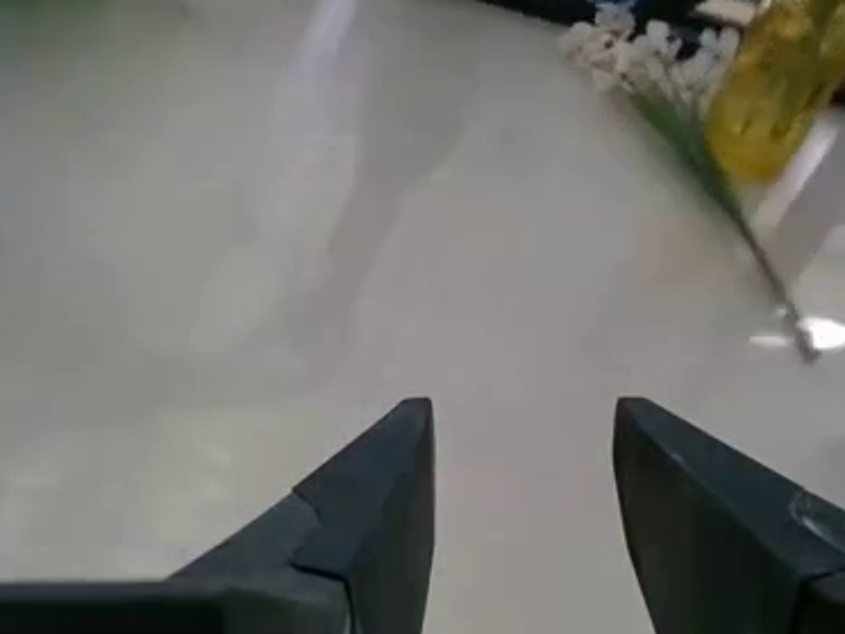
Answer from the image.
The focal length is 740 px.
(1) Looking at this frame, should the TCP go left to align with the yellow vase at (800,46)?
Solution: no
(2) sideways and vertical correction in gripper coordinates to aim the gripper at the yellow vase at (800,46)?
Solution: Right: 7.4 in, then up: 2.1 in.
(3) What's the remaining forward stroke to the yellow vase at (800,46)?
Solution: Approximately 13.9 in.
